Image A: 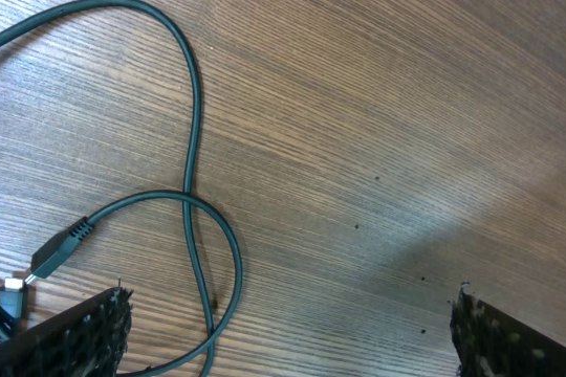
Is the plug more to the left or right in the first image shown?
Left
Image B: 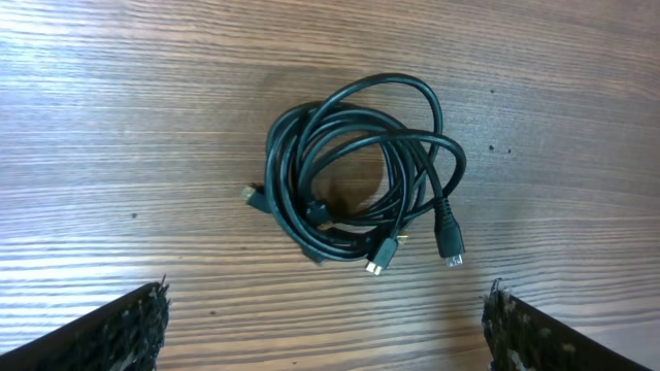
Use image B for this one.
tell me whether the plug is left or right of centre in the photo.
Right
